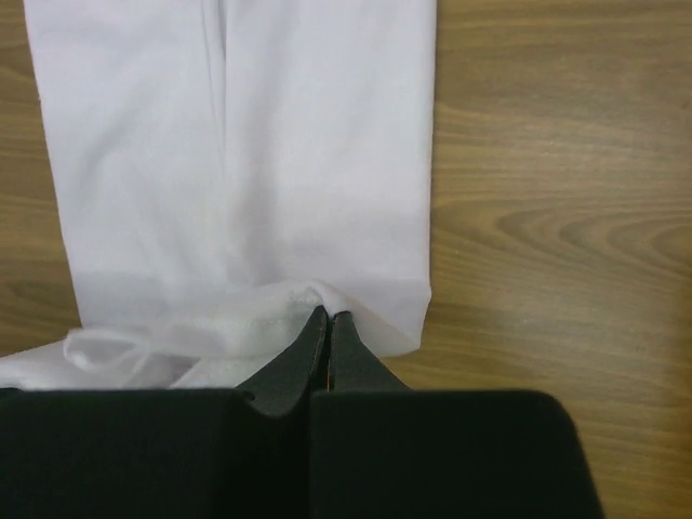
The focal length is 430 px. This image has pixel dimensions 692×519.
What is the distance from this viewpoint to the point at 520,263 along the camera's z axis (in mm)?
208

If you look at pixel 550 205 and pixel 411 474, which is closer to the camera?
pixel 411 474

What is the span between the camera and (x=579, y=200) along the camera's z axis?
19.9cm

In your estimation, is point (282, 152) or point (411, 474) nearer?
point (411, 474)

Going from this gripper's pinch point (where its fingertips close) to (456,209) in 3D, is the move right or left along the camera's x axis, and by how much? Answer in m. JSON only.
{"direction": "right", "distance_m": 0.059}

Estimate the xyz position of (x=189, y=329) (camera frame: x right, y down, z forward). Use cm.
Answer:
(-8.6, 3.7, 22.9)

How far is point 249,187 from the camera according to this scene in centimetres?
22.3

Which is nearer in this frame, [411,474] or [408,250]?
[411,474]

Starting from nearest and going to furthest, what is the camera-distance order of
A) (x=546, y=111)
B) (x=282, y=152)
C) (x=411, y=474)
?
1. (x=411, y=474)
2. (x=546, y=111)
3. (x=282, y=152)

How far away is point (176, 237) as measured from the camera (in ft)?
0.775

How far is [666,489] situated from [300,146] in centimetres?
25.4

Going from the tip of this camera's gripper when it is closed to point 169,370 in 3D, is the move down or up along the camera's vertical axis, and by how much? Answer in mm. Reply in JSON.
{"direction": "down", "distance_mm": 40}

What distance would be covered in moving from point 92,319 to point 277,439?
25.7 cm

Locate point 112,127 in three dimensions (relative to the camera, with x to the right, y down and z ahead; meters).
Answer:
(-0.131, -0.075, 0.234)

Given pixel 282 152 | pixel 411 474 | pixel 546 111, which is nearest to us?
pixel 411 474

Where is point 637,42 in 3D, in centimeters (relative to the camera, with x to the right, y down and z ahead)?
(12.7, -9.6, 18.5)

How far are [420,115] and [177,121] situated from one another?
129 mm

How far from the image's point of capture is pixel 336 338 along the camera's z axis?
113 mm

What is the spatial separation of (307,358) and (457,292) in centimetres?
13.4

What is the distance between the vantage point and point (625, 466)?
0.215 m

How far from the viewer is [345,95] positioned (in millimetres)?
209

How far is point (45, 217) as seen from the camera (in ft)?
0.827

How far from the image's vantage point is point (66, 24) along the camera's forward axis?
23.0cm

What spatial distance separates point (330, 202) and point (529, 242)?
0.100 meters

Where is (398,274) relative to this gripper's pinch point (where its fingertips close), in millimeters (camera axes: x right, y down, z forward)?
(31, -13, 67)

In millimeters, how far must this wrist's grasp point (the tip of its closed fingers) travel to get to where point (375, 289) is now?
73

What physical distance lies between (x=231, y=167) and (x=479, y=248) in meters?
0.134
